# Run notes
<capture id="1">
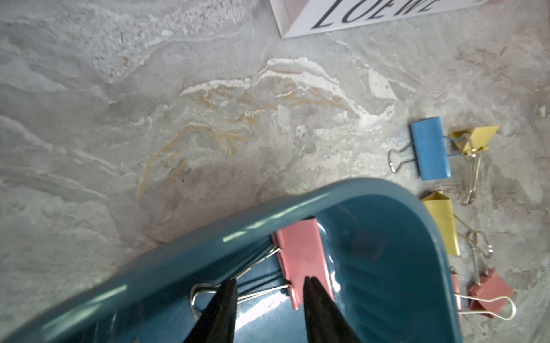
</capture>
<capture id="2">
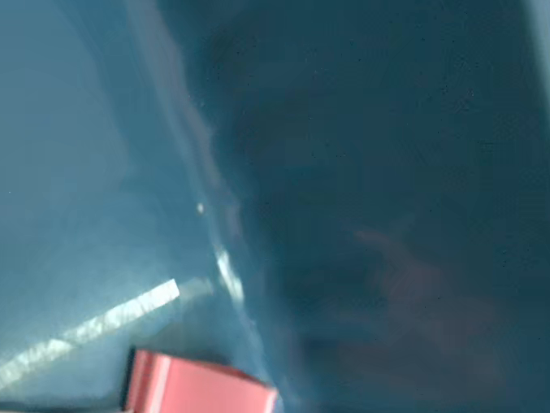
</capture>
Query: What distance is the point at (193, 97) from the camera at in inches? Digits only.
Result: 5
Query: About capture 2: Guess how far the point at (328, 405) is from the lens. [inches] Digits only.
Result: 5
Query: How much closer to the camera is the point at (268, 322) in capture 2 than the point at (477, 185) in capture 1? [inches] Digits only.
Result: 4
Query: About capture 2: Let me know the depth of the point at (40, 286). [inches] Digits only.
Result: 4
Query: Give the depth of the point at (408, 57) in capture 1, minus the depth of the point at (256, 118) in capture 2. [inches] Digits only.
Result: 2
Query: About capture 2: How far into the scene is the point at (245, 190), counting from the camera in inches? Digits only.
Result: 5
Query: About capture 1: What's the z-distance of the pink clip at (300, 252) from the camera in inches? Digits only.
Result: 4
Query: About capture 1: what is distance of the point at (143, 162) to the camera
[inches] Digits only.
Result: 4
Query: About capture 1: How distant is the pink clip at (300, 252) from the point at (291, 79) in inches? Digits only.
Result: 4
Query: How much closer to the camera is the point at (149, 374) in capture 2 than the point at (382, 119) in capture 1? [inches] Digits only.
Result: 2
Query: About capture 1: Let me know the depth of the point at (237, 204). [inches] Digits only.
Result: 4
